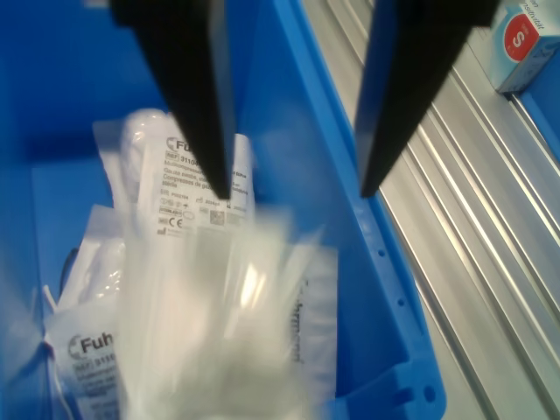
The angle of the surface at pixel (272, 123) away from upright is 0 degrees.
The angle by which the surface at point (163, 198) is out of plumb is 73 degrees.
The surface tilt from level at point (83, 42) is 89 degrees.
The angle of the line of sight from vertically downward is 32 degrees.
